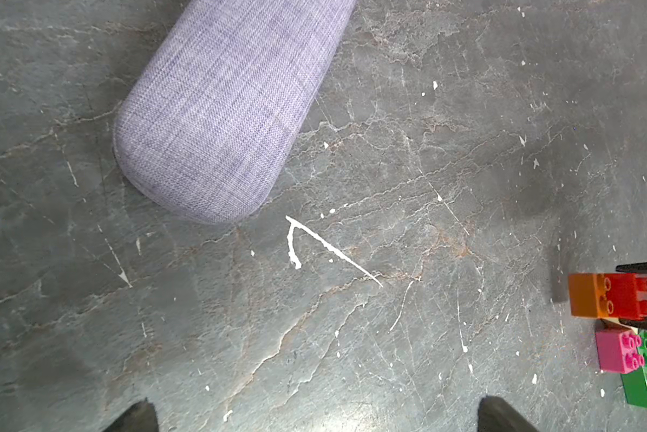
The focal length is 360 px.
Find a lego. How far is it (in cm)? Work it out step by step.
Location: (620, 342)
Opposite edges: (598, 353), (639, 346)
Size in the image = sqrt((639 - 598)^2 + (353 - 346)^2) = 42 px
Real size ≈ 3.6 cm
Depth = focal length * real size / size in the image = 360 * 3.6 / 42 = 30.9 cm
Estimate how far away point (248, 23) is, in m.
0.141
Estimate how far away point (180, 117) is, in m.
0.126
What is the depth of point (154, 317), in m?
0.144
